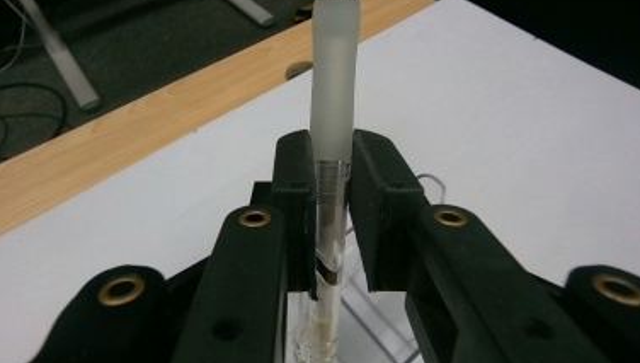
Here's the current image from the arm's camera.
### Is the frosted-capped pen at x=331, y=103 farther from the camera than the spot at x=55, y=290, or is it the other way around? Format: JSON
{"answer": "spot at x=55, y=290"}

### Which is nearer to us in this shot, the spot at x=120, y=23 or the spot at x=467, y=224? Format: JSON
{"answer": "spot at x=467, y=224"}

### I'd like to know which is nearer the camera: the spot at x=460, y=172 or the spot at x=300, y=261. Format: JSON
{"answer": "spot at x=300, y=261"}

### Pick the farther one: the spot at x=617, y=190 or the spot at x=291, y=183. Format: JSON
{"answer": "spot at x=617, y=190"}

